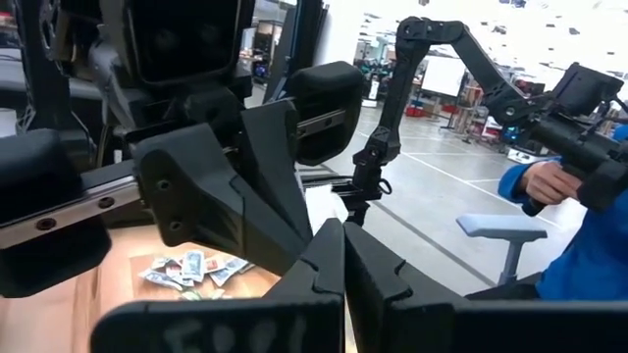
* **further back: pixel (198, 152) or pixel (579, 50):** Pixel (579, 50)
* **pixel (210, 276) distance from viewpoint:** 43.3 cm
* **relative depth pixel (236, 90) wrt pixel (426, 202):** -281.6 cm
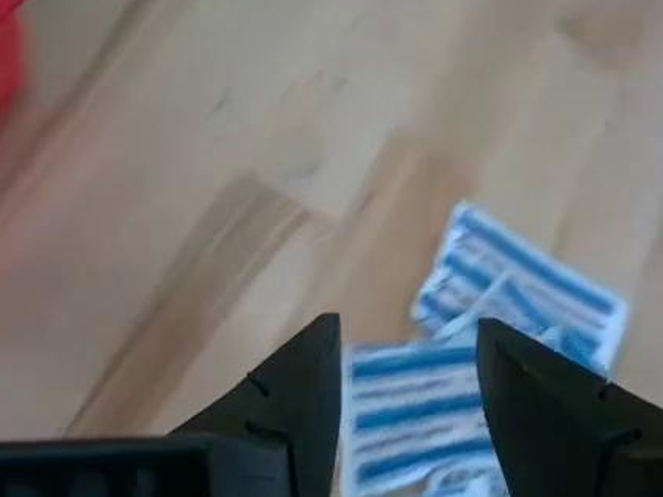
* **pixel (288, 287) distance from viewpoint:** 18.3 cm
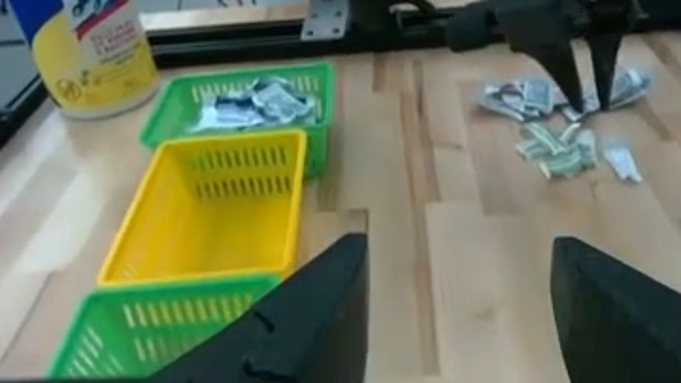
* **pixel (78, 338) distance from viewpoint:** 34.9 cm
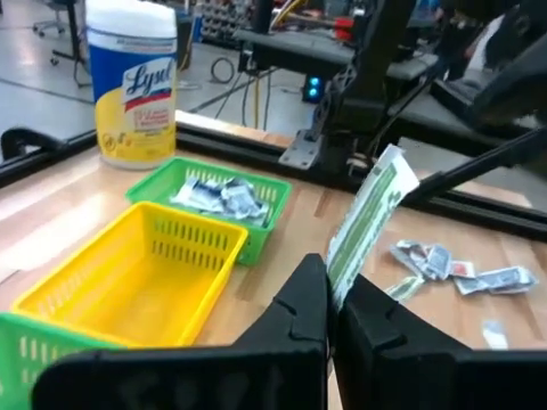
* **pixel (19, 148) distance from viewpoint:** 51.8 cm
